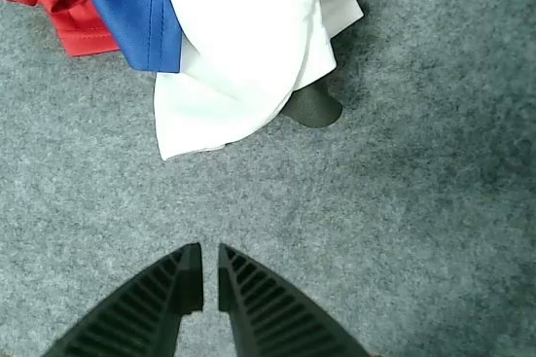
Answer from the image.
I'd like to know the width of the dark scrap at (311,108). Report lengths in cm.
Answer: ~2.1 centimeters
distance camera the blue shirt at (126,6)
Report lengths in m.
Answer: ~0.210 meters
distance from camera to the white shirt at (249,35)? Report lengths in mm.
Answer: ~178 millimeters
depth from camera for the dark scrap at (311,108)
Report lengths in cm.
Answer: ~18.9 centimeters
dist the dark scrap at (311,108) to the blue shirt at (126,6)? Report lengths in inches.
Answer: ~4.0 inches
